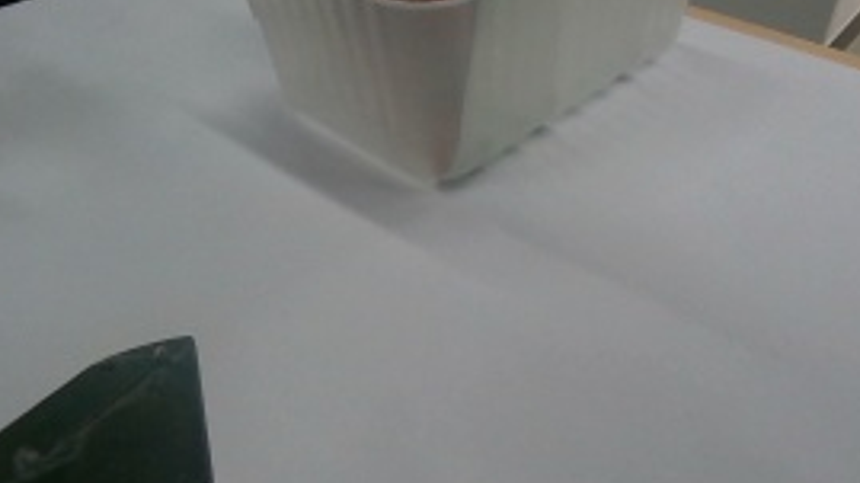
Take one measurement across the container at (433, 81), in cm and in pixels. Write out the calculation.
True size ~ 20.7 cm
Edges: (275, 63), (652, 54)
Size in the image = sqrt((652 - 275)**2 + (63 - 54)**2) = 377 px
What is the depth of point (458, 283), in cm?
28.7
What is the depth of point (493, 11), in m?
0.27
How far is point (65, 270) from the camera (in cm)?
29.6
